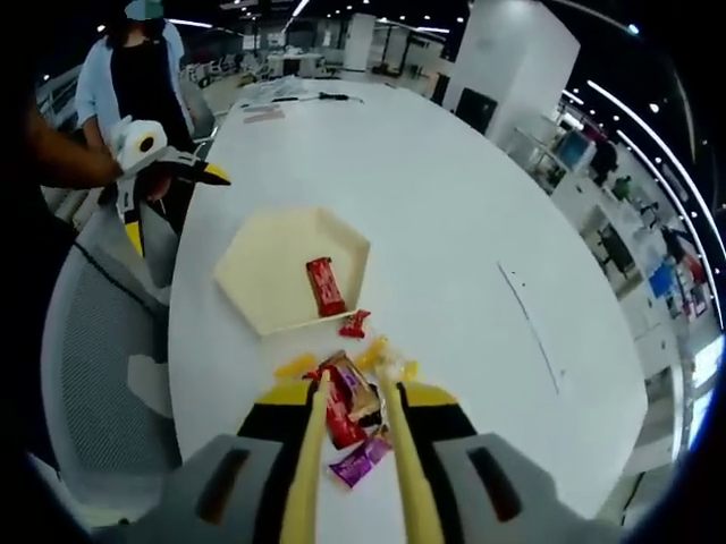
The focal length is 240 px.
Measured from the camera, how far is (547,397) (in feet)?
0.881

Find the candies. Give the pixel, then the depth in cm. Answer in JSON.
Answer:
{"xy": [353, 410], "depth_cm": 22.3}

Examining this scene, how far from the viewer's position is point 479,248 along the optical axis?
428mm

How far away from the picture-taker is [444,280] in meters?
0.368

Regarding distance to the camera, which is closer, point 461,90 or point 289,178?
point 289,178

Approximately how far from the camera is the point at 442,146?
0.699 m

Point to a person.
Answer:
(137, 69)

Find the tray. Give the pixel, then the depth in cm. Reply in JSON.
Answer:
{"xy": [267, 272], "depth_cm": 32.3}

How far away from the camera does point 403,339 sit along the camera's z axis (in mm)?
304

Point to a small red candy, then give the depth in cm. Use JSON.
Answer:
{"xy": [355, 324], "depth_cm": 29.1}

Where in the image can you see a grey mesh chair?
[96, 340]

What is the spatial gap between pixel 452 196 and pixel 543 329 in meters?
0.361

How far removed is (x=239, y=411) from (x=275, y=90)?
1244 mm

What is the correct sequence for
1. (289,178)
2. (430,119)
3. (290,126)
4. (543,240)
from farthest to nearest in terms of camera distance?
(430,119), (290,126), (543,240), (289,178)

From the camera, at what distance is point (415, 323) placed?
0.319m

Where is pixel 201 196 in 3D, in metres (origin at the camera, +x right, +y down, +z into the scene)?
(-0.328, -0.171, 0.400)

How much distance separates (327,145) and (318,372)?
1.840ft

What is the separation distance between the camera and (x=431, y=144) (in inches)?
27.11

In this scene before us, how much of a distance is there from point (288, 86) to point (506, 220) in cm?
114.0

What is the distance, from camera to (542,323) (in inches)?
13.79

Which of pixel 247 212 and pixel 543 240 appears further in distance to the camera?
pixel 543 240

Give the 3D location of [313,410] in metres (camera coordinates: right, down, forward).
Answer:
(-0.017, 0.050, 0.079)
